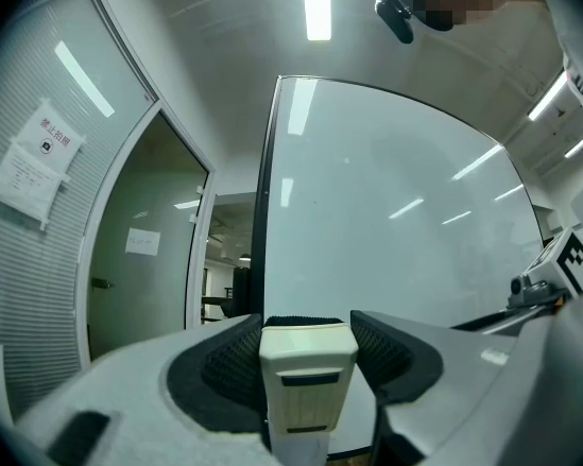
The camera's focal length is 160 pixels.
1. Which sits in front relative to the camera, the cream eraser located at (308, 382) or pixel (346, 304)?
The cream eraser located at (308, 382) is closest.
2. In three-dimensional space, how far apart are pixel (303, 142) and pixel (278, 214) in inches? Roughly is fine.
Straight line: 6 inches.
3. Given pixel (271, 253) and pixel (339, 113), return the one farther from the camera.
Pixel (339, 113) sits farther back.
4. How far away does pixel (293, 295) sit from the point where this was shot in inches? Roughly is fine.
Looks like 8 inches.
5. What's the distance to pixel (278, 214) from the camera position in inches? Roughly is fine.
Looks like 9 inches.
